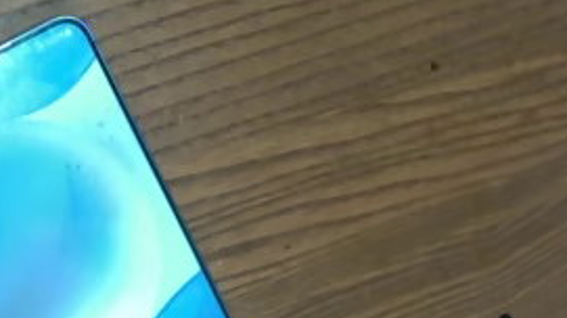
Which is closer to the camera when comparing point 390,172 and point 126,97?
point 126,97

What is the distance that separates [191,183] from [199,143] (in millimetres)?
15

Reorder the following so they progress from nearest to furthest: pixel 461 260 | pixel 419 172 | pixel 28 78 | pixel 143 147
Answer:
1. pixel 28 78
2. pixel 143 147
3. pixel 419 172
4. pixel 461 260

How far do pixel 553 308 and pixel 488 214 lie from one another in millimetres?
74

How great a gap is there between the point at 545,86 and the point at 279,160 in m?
0.16

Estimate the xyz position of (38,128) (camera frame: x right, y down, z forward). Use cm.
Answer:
(-7.6, -0.9, 20.3)

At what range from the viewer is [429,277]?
323 mm

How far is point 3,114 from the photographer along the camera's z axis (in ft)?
0.64

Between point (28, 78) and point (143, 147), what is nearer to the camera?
point (28, 78)

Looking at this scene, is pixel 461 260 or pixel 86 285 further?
pixel 461 260

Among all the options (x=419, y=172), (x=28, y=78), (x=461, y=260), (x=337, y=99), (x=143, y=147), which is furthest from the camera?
(x=461, y=260)

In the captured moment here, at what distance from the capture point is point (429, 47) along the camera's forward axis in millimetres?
310

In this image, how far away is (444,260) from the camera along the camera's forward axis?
0.33 meters

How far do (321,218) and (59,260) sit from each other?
0.369ft

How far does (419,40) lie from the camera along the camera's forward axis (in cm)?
30.6

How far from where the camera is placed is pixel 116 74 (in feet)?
0.74

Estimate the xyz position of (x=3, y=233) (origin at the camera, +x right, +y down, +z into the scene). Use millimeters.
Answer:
(-86, 23, 200)

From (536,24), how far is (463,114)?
6.5 centimetres

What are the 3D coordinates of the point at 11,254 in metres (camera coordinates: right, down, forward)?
(-0.084, 0.030, 0.202)

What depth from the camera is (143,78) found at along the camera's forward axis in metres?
0.23

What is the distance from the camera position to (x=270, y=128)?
265 millimetres

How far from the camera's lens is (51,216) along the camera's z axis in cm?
20.8

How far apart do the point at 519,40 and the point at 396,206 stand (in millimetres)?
106
